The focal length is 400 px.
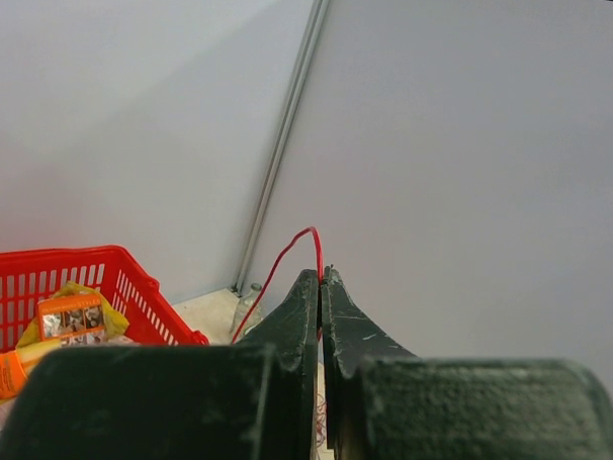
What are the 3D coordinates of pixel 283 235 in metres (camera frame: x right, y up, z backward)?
(-0.065, -0.014, -1.134)

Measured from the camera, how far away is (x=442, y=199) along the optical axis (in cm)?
84.9

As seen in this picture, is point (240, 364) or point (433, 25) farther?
point (433, 25)

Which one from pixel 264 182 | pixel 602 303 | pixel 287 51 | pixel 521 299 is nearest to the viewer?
pixel 602 303

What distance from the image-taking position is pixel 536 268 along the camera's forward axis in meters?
0.754

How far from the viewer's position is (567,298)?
728 millimetres

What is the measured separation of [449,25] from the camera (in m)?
0.799

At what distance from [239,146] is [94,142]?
1.156ft

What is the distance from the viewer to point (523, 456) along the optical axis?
1.11 inches

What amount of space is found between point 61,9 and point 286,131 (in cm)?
58.2

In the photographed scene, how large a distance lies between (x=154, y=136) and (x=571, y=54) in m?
0.799

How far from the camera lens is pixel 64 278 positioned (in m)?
0.724

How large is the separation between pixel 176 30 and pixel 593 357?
988 millimetres

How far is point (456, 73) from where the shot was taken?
80.3 cm

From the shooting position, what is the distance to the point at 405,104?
0.877 m

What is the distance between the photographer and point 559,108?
2.298 ft

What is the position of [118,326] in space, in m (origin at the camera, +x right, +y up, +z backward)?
(-0.347, -0.178, -0.738)

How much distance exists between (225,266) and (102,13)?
2.348 feet

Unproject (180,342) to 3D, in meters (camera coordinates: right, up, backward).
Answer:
(-0.199, -0.177, -0.629)

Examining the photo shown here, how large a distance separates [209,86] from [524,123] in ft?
2.107

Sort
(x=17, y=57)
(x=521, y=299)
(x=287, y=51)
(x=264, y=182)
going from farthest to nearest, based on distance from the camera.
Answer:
(x=264, y=182), (x=287, y=51), (x=521, y=299), (x=17, y=57)

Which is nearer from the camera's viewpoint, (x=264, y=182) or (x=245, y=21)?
(x=245, y=21)

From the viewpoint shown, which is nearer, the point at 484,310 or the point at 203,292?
the point at 484,310
